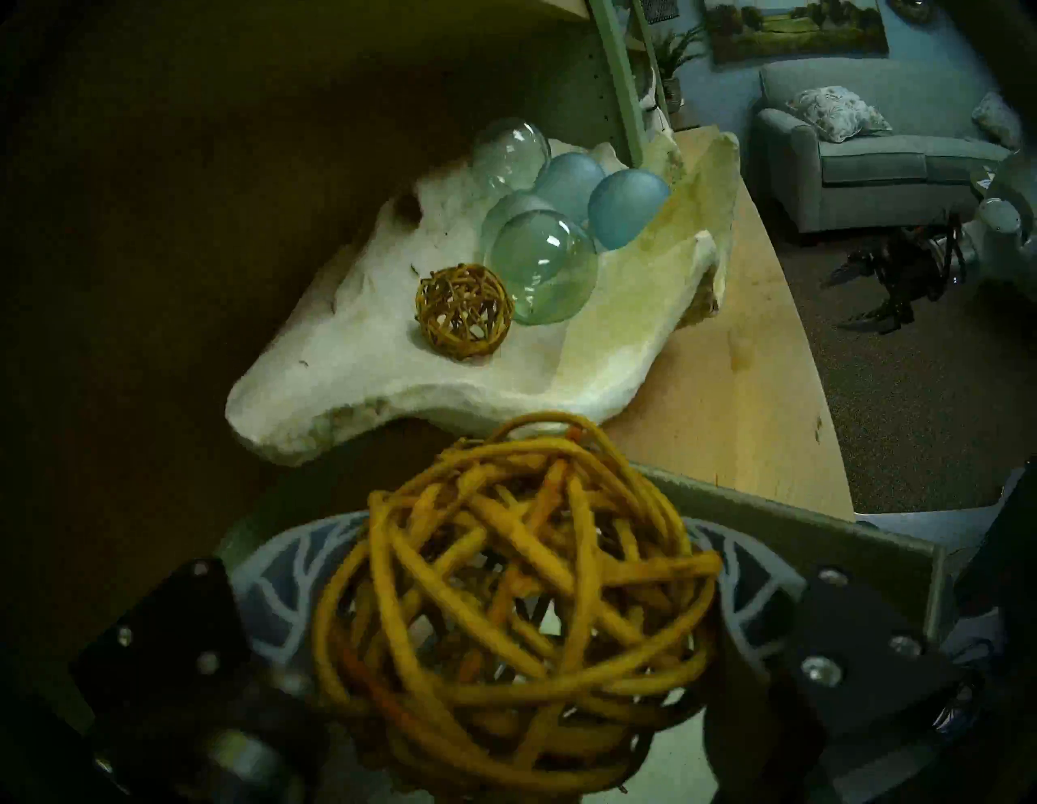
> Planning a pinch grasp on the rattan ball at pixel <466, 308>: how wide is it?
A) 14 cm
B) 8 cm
B
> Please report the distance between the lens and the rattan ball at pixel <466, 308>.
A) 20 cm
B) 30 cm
B
